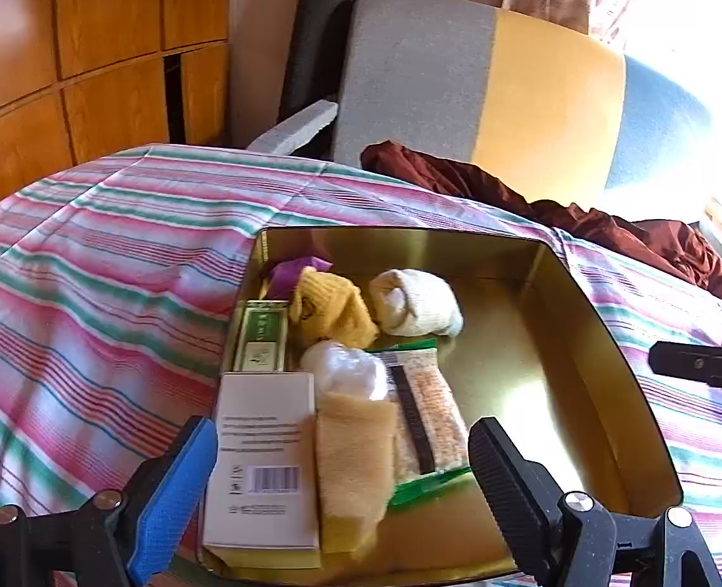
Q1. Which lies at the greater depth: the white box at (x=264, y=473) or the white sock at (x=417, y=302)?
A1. the white sock

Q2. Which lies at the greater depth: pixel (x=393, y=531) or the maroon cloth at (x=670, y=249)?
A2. the maroon cloth at (x=670, y=249)

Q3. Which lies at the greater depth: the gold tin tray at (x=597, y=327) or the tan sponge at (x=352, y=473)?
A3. the gold tin tray

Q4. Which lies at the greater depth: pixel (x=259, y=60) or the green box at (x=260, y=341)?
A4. pixel (x=259, y=60)

